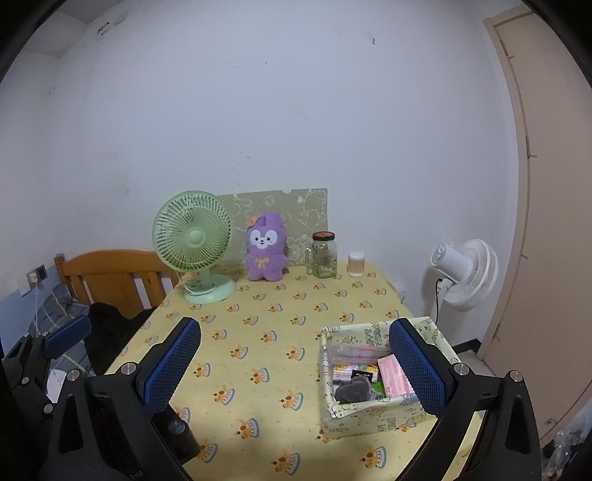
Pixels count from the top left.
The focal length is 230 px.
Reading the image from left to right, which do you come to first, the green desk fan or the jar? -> The green desk fan
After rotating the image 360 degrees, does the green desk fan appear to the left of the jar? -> Yes
